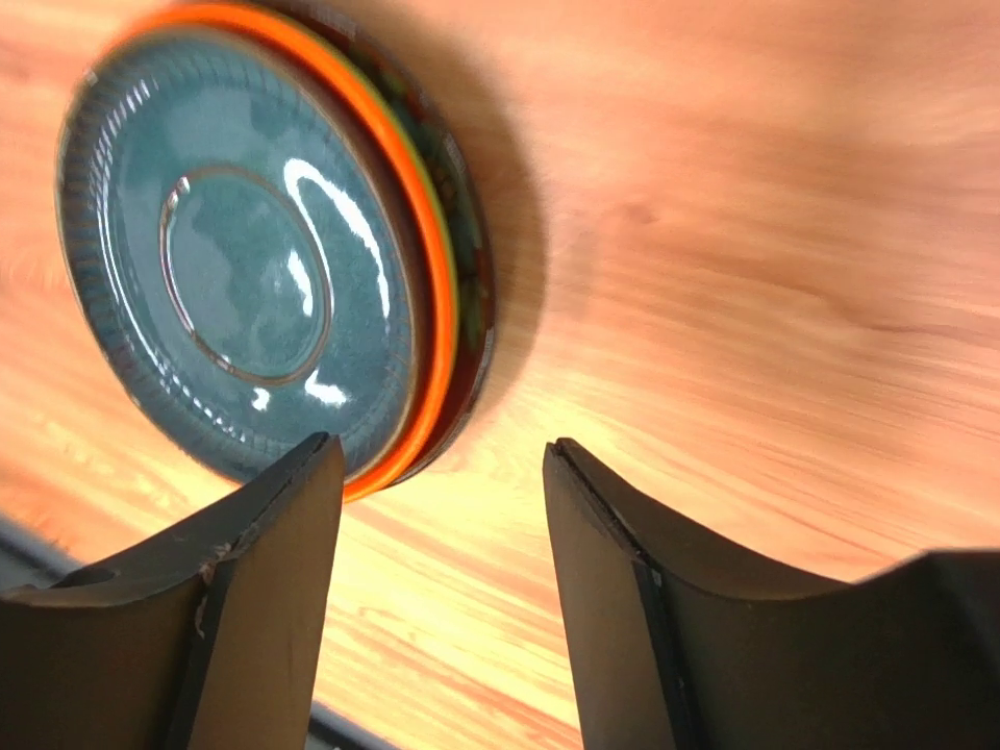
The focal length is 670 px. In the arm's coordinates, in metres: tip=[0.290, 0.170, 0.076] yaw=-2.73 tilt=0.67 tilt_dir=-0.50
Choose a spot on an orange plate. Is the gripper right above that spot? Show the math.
Orange plate: at (275, 32)
Spot straight below the gripper: (530, 361)
Offset right in the picture ≈ -0.057 m
Offset up in the picture ≈ 0.089 m
Picture right, in the arm's axes = (cos(yaw), sin(yaw)) = (cos(-2.73), sin(-2.73)) = (-0.916, -0.400)
Picture up, in the arm's axes = (-sin(yaw), cos(yaw)) = (0.400, -0.916)
Move = offset right * picture right + offset up * picture up = -0.057 * (-0.916, -0.400) + 0.089 * (0.400, -0.916) = (0.088, -0.059) m
New position = tip + move = (0.290, 0.170) + (0.088, -0.059) = (0.378, 0.111) m
Distance to move = sqrt(0.088^2 + (-0.059)^2) = 0.106 m
Lined up (within 0.02 m)? 0.106 >= 0.02, so no
